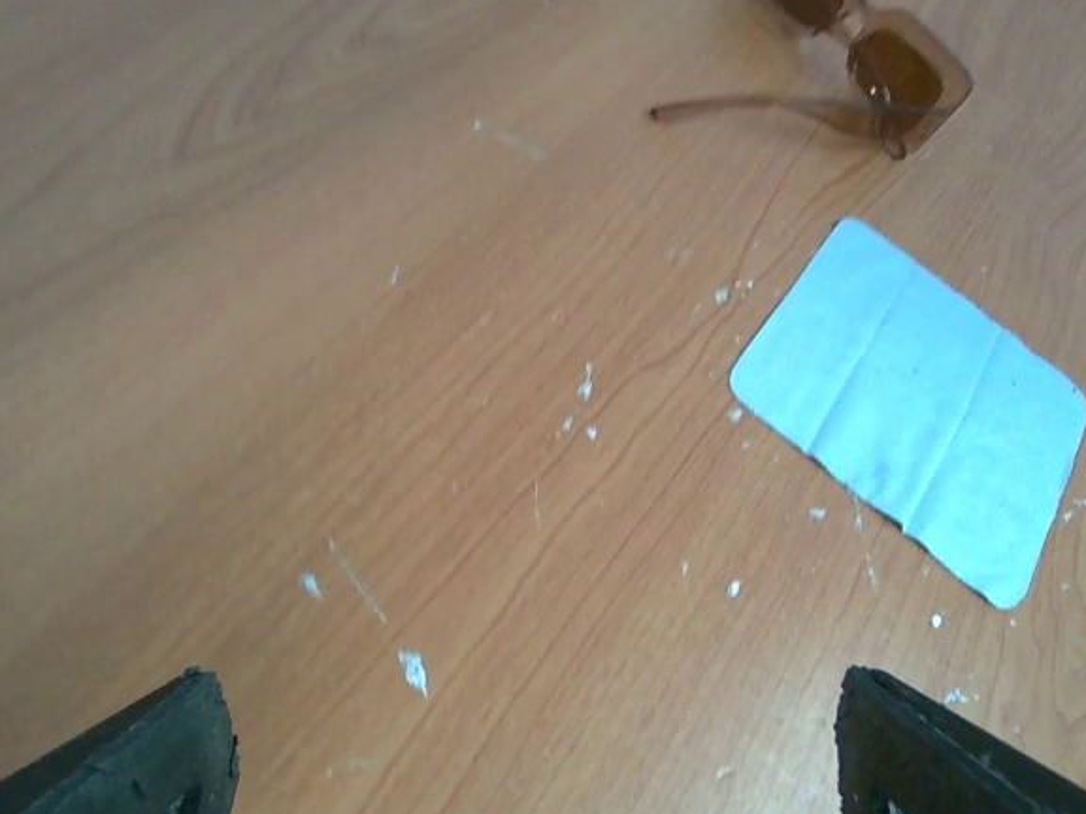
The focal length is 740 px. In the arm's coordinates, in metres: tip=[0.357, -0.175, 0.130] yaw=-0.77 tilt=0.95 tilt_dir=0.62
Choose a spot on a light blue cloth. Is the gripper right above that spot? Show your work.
Light blue cloth: pixel (877, 370)
Where the gripper would land: (423, 782)
Error right in the image ≈ 0.178 m
Error up in the image ≈ 0.161 m
Image right, in the arm's axes = (cos(yaw), sin(yaw)) = (cos(-0.77), sin(-0.77)) = (0.718, -0.696)
Image up, in the arm's axes = (-sin(yaw), cos(yaw)) = (0.696, 0.718)
Move = error right · image right + error up · image up = 0.178 · (0.718, -0.696) + 0.161 · (0.696, 0.718) = (0.240, -0.008) m
New position = tip + move = (0.357, -0.175) + (0.240, -0.008) = (0.597, -0.183) m
Length of the move = √(0.240² + (-0.008)²) = 0.240 m
Lined up (within 0.02 m)? 0.240 ≥ 0.02, so no
